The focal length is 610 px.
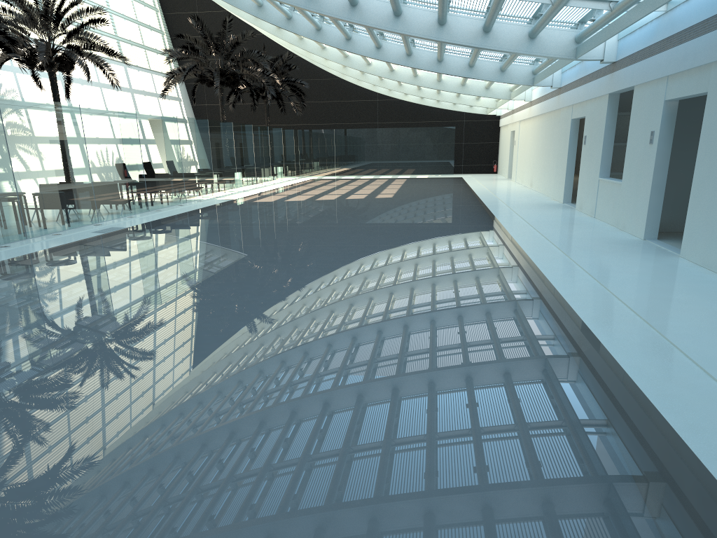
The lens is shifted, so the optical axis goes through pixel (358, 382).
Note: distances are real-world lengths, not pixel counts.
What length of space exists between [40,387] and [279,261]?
5.51 m

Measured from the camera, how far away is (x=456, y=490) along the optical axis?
3.16 metres

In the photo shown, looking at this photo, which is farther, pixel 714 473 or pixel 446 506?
pixel 714 473

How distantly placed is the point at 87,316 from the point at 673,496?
19.3ft

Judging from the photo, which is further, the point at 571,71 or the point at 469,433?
the point at 571,71

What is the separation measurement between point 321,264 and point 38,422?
5.91 m

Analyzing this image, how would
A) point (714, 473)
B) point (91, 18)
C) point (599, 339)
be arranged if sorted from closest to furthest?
point (714, 473) → point (599, 339) → point (91, 18)

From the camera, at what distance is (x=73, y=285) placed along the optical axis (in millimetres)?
8200

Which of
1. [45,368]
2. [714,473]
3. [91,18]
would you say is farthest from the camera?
[91,18]

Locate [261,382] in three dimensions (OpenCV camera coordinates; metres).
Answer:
(-0.74, 0.00, 4.66)

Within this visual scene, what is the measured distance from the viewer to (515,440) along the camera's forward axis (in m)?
3.69

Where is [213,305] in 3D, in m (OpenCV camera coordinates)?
(-1.67, -0.88, 7.00)

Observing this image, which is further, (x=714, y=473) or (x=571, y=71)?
(x=571, y=71)

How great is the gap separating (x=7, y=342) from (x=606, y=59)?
1271 centimetres

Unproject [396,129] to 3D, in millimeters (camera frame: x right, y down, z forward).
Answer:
(2220, -14695, 35516)

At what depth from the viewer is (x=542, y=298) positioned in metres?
7.05

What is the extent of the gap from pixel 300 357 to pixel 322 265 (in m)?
4.34

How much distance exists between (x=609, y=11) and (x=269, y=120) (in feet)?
100

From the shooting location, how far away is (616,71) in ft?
41.9

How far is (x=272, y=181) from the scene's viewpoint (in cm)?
3070

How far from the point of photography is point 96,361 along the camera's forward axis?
522 centimetres

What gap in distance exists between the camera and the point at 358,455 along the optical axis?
3536 millimetres

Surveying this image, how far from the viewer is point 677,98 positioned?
9.65 metres
